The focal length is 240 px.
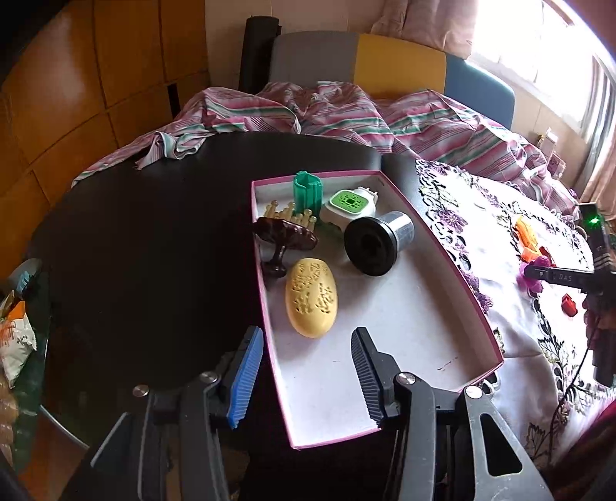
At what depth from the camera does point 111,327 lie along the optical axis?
7.58 inches

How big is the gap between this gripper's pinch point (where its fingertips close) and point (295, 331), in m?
0.070

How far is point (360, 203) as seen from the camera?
0.793 ft

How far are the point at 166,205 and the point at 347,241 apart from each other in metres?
0.288

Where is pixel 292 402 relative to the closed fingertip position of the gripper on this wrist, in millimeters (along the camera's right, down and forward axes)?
(-10, 66, 29)

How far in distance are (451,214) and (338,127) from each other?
1.391 ft

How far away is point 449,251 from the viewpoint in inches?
10.49

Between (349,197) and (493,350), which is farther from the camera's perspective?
(349,197)

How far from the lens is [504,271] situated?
0.834ft

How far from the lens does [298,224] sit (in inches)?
8.38

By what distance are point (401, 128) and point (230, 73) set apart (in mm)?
1085

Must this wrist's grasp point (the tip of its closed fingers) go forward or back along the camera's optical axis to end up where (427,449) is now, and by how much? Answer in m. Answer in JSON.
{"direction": "back", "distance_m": 0.089}

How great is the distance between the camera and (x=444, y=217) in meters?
0.309

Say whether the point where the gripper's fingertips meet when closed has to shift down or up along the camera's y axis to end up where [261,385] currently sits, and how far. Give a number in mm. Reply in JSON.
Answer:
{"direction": "down", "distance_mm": 59}

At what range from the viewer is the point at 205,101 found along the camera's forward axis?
521 mm

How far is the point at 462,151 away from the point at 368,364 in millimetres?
730

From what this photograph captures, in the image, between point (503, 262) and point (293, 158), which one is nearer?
point (503, 262)

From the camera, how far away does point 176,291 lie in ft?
0.741

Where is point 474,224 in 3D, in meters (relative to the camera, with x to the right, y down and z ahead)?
(0.278, -0.075, 0.312)

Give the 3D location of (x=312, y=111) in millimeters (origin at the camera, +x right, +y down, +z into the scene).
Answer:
(21, -479, 606)

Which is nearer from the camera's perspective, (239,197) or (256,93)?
(239,197)

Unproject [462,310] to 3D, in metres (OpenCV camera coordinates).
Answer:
(0.157, 0.041, 0.197)

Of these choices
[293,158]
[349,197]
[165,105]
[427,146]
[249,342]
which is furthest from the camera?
[165,105]

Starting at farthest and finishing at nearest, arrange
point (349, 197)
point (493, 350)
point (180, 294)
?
point (349, 197) → point (180, 294) → point (493, 350)

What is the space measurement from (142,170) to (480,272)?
666 millimetres

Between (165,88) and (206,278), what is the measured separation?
1.163 m

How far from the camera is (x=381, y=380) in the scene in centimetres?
7.4
